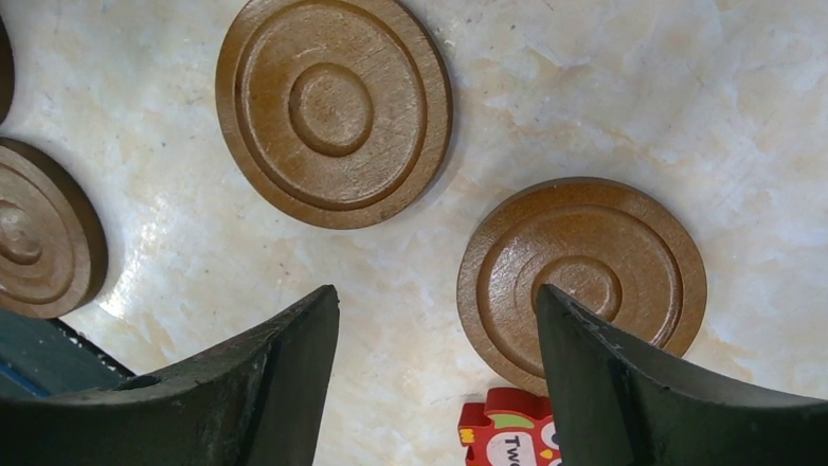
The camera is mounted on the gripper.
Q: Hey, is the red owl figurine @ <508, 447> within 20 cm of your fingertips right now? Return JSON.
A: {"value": true}
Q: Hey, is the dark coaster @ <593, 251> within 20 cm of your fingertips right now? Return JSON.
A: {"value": true}
